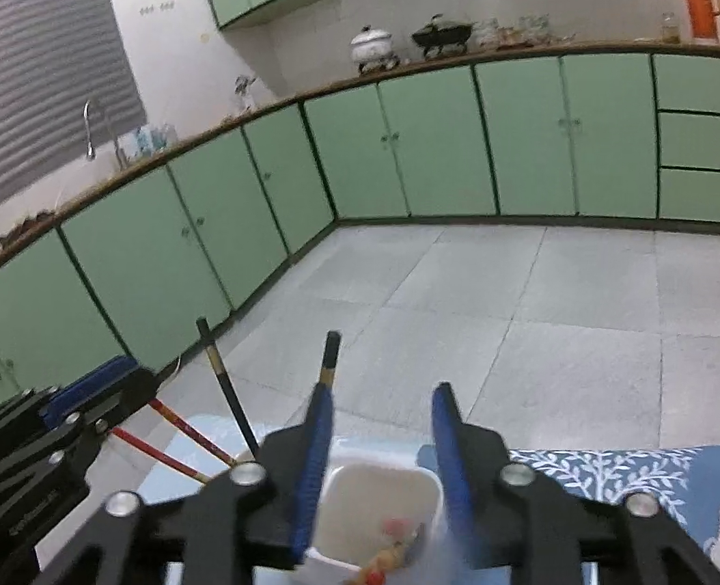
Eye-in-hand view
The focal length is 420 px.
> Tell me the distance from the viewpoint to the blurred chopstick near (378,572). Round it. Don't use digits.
eleven centimetres
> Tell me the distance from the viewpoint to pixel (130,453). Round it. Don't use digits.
one hundred twenty-one centimetres
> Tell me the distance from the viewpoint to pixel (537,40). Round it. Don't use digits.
one hundred thirty-six centimetres
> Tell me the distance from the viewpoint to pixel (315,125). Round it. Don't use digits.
two hundred five centimetres
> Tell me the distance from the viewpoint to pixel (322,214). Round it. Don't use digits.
two hundred twenty-five centimetres
